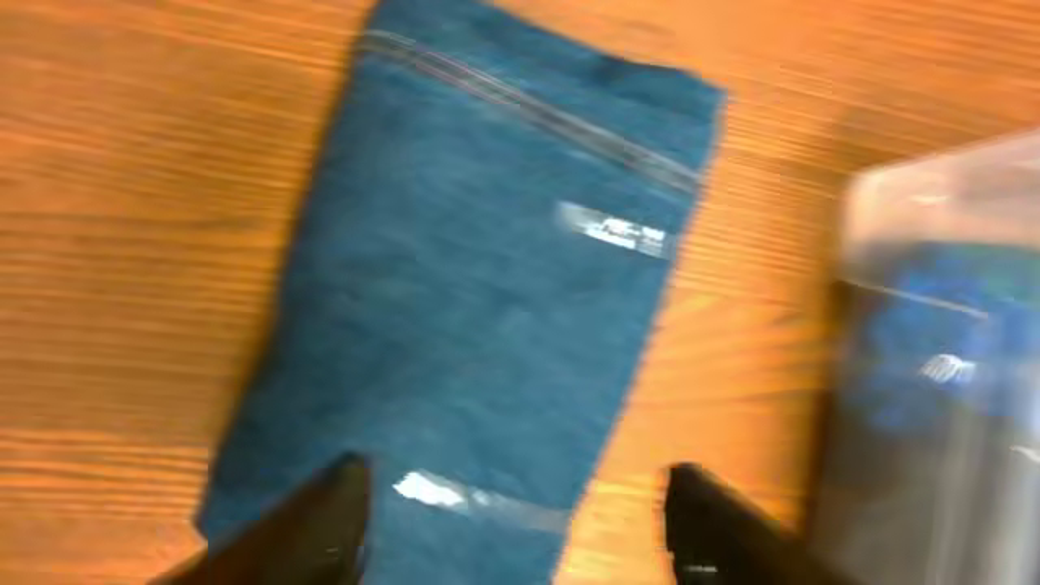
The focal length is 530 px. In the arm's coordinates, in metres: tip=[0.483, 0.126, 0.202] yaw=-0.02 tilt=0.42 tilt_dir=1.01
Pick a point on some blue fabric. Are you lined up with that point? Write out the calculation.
Blue fabric: pixel (467, 314)
Spot straight below the gripper: (440, 326)
Error right in the image ≈ 0.014 m
Error up in the image ≈ 0.005 m
Image right, in the arm's axes = (cos(yaw), sin(yaw)) = (cos(-0.02), sin(-0.02)) = (1.000, -0.020)
Image up, in the arm's axes = (-sin(yaw), cos(yaw)) = (0.020, 1.000)
Move = error right * image right + error up * image up = 0.014 * (1.000, -0.020) + 0.005 * (0.020, 1.000) = (0.014, 0.005) m
New position = tip + move = (0.483, 0.126) + (0.014, 0.005) = (0.497, 0.131) m
Distance to move = sqrt(0.014^2 + 0.005^2) = 0.015 m
Lined up (within 0.02 m)? 0.015 < 0.02, so yes
